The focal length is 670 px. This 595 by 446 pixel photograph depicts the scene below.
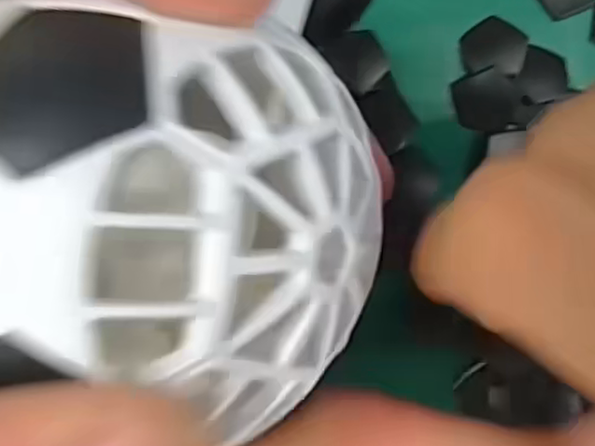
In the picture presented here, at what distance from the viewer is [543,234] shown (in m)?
0.07

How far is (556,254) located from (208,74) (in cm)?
4.1

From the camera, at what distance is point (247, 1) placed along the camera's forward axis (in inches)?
2.96

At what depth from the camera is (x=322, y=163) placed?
7.6 cm

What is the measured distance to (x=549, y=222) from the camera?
0.07 m

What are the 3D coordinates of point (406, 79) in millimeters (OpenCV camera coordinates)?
(32, -42, 190)

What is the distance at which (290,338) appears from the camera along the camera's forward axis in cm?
7.6

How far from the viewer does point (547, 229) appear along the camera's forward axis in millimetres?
70

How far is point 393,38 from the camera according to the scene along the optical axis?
0.623ft

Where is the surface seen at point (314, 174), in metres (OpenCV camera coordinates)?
(0.002, -0.005, 0.075)

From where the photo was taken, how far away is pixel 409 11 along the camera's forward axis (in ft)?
0.62

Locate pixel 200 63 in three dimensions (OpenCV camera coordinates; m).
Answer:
(-0.010, -0.017, 0.070)

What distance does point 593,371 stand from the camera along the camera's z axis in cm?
7.0
